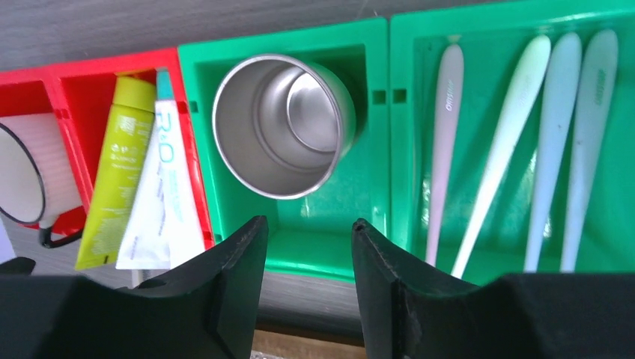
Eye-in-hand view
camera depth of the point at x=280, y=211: 29.0 centimeters
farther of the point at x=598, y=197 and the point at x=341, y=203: The point at x=341, y=203
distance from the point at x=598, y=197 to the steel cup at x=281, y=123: 20.2 centimeters
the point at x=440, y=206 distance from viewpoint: 20.7 centimeters
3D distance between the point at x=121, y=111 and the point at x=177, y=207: 8.2 centimeters
